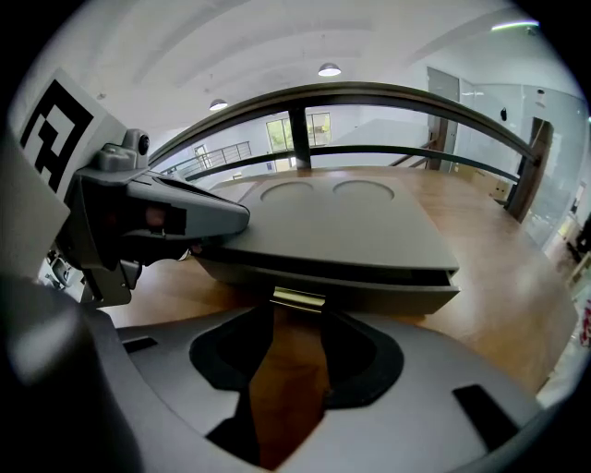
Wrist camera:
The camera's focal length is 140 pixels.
### camera to pixel (222, 127) distance pls
Answer in a sentence.
The camera is 45.4 centimetres from pixel (222, 127).

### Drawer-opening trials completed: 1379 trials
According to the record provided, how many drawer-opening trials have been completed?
1379 trials

### Let me know the depth of the small brass-coloured metal handle located at (297, 298). Tell me briefly.
10.1 centimetres.

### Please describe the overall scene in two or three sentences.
A grey box-like unit with a slightly open drawer rests on a wooden table, with gripper jaws in the foreground and another robotic device at the left. A dark railing runs behind the table. Beyond it is a bright indoor space with pale walls, windows and hanging lamps.

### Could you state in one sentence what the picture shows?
The picture shows a wide-angle view of robotic grippers near a grey drawer unit on a wooden table in an indoor room.

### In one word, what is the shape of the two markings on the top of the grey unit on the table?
Circular

### Which is closer to where the photo was taken from, pixel (229, 300) or pixel (312, 341)? Answer in a sentence.
Pixel (312, 341) is in front.

### Distance from camera: which is greater, pixel (409, 181) or pixel (173, 279)? Answer in a sentence.
Pixel (409, 181) lies farther out.

